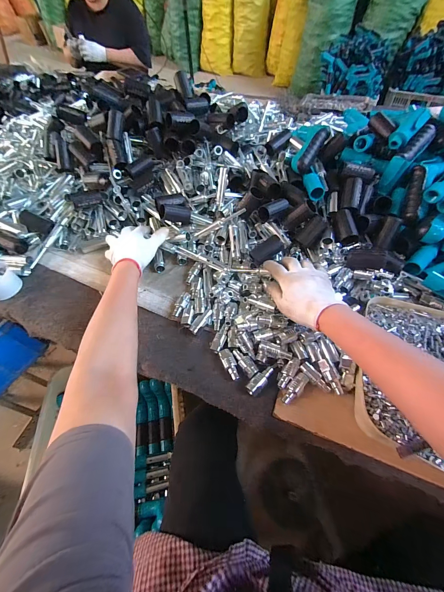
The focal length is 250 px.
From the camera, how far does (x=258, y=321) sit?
0.415 m

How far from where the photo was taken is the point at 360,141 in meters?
0.542

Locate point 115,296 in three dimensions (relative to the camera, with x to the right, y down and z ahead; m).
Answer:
(-0.170, 0.000, 0.402)

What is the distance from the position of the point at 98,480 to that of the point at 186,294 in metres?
0.322

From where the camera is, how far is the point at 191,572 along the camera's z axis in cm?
36.3

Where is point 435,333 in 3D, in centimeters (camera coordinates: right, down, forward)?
(32.2, 5.6, 38.2)

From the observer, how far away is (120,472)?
0.746 feet

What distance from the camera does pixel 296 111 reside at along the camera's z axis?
36.82 inches

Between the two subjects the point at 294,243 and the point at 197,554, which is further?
the point at 294,243

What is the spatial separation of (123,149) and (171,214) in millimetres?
220

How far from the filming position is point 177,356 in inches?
17.12

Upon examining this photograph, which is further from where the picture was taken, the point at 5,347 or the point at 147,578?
the point at 5,347

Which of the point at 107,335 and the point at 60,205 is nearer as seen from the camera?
the point at 107,335

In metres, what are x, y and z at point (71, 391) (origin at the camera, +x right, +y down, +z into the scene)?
(-0.168, 0.107, 0.283)

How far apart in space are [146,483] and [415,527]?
27.09 inches

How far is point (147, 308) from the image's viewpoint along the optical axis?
48.9cm

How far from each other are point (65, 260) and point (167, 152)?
1.142 ft

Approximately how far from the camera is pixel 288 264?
43.6 centimetres

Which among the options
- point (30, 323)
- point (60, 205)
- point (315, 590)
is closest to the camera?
point (315, 590)

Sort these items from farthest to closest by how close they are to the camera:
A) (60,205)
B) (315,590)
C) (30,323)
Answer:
(60,205) > (30,323) > (315,590)

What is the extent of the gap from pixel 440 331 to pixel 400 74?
7.685ft

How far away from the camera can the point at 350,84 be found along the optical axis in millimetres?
1754

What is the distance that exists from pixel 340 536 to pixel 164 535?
0.619m
